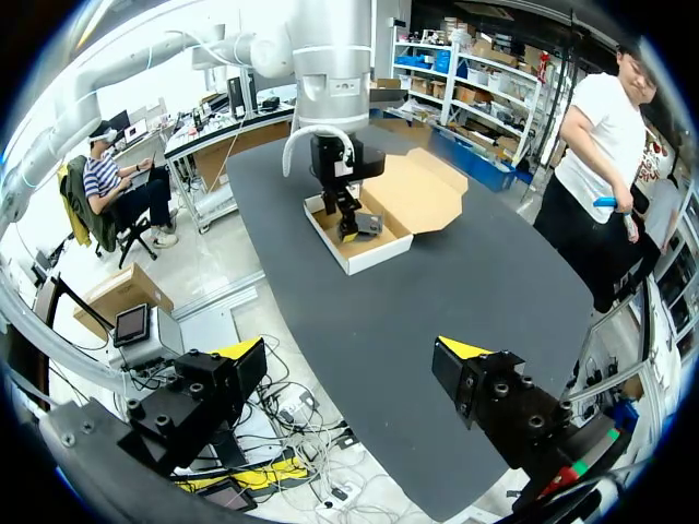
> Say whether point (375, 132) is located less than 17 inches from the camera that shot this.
No
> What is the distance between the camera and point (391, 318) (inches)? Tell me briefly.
Estimated at 14 inches.
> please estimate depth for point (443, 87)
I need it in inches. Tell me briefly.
Approximately 88 inches.
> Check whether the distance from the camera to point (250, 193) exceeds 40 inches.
No
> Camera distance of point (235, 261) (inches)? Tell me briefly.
Estimated at 53 inches.
